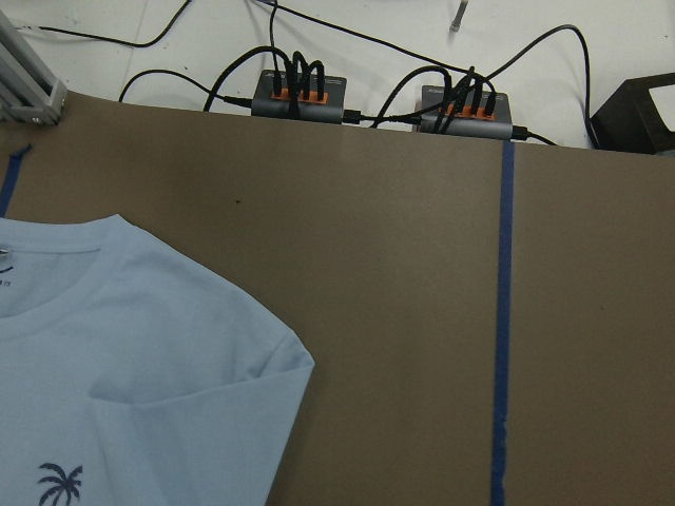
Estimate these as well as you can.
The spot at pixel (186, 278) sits 371 millimetres from the camera.
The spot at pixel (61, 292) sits 367 millimetres from the camera.
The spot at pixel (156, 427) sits 340 millimetres from the camera.
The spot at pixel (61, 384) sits 348 millimetres from the camera.
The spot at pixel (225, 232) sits 383 millimetres from the camera.
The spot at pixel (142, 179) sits 395 millimetres from the camera.
